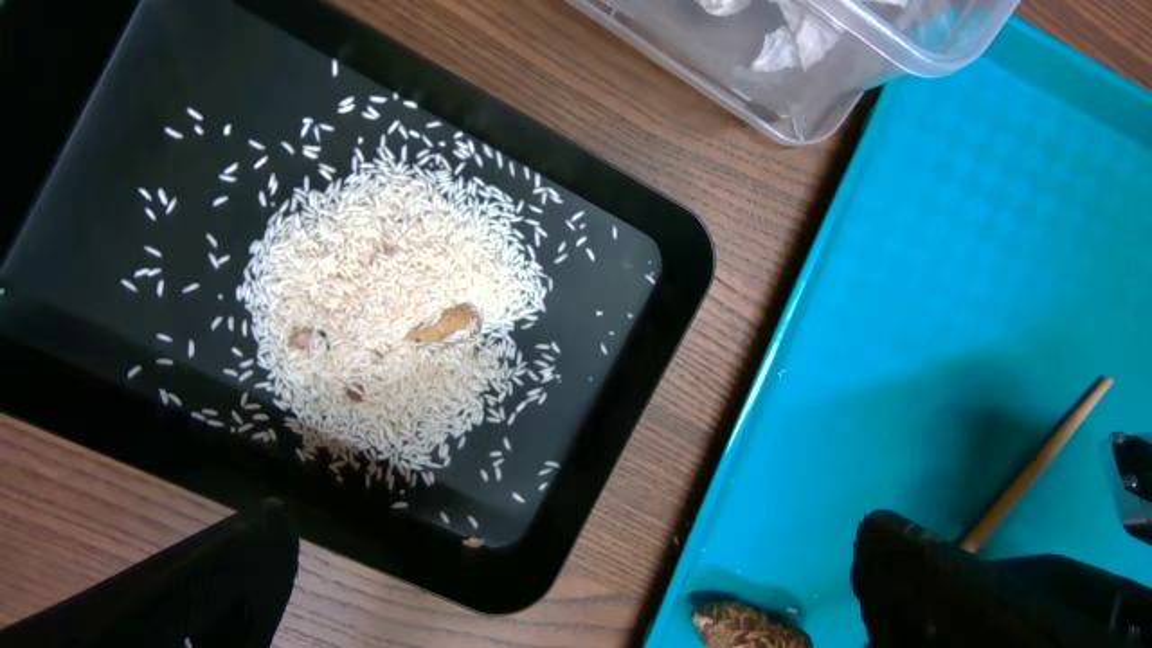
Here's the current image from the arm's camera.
Q: Which way should the wrist camera pan, left or right, to push the rice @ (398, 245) out of the image soonest?
A: Right
Q: Taking x to grow rightward, would the offset dx = x_centre - x_object for the rice be negative or positive?
A: Positive
